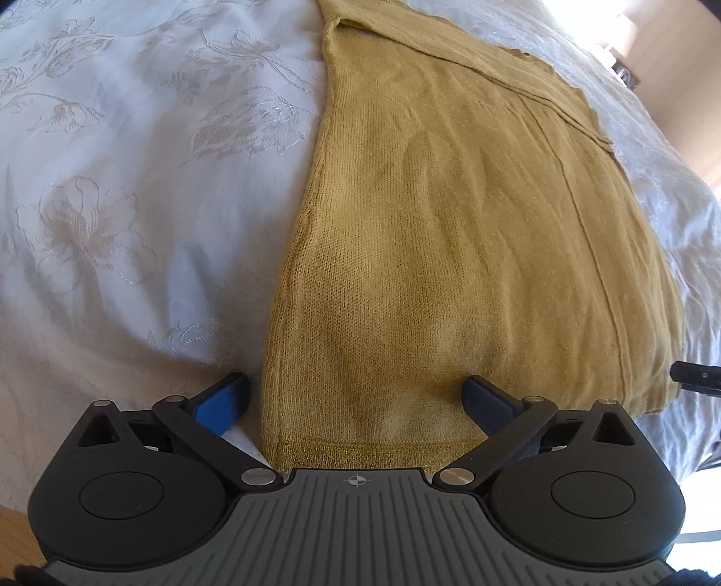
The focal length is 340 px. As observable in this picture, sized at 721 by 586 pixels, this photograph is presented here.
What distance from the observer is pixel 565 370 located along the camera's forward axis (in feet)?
0.509

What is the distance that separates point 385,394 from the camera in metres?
0.124

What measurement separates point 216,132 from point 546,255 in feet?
0.632

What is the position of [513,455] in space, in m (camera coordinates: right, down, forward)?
(0.037, 0.036, 0.066)

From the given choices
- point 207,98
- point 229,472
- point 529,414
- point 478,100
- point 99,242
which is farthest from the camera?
point 478,100

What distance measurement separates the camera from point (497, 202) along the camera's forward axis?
0.592 feet

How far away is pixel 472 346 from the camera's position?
0.461ft

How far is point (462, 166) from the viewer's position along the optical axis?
7.20 inches

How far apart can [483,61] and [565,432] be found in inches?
14.77

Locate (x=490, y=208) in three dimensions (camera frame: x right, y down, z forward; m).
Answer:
(0.076, -0.053, 0.176)

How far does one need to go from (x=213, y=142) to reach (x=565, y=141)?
0.322 metres

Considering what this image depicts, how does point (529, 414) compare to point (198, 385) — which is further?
point (198, 385)

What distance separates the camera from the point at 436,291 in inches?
5.57

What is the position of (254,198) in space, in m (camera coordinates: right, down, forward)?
(-0.041, -0.041, 0.126)

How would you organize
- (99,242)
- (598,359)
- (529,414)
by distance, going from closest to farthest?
1. (529,414)
2. (99,242)
3. (598,359)

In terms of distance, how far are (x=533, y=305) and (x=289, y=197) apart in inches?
5.21

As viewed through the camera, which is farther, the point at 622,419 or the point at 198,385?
the point at 198,385

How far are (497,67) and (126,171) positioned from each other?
0.381 metres

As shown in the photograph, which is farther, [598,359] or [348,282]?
[598,359]

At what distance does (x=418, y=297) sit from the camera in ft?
0.451

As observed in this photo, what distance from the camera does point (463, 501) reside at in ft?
0.173

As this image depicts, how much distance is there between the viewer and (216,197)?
4.83 inches
